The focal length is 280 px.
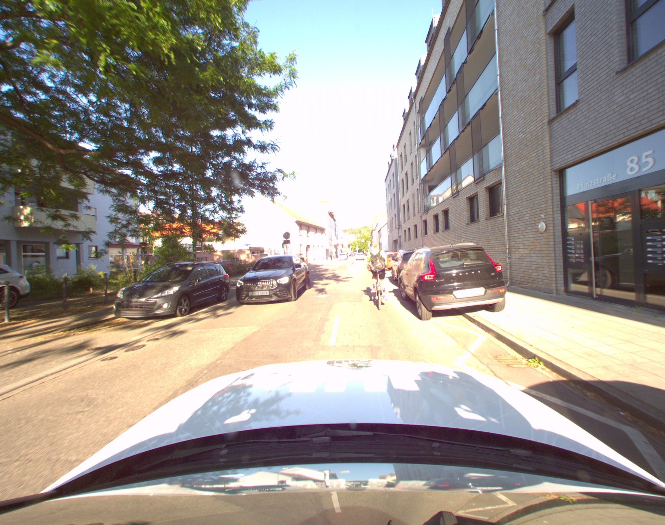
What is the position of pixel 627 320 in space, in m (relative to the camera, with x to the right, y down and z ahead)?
(5.10, 0.98, 4.59)

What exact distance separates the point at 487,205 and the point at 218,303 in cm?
1106

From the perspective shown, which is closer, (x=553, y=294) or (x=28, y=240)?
(x=553, y=294)

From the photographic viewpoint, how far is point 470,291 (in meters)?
5.69

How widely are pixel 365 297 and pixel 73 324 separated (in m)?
7.92

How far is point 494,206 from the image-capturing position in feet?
35.5

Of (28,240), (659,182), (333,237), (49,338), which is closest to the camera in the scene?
(659,182)

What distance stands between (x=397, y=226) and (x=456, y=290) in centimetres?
3253

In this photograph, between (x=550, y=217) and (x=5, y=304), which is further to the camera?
(x=5, y=304)

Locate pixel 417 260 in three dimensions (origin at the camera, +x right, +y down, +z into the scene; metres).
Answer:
(2.15, -0.05, 6.94)

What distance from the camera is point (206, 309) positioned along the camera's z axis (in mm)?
9127

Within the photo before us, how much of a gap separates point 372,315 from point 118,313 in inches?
258

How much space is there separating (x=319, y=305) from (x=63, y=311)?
7.68 m

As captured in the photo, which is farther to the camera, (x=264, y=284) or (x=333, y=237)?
(x=333, y=237)

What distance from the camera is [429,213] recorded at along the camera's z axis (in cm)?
2001

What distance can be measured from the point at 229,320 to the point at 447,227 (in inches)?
558

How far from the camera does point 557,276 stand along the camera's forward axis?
23.7ft

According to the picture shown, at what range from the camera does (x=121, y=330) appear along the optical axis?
673cm

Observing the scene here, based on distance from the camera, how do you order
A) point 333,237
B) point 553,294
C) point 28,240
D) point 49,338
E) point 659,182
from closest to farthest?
point 659,182, point 49,338, point 553,294, point 28,240, point 333,237

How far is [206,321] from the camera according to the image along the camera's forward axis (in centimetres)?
734

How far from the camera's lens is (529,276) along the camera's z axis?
8.35 meters

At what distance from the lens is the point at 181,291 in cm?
820

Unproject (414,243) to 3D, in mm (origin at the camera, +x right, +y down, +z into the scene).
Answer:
(7858, -1841, 26057)
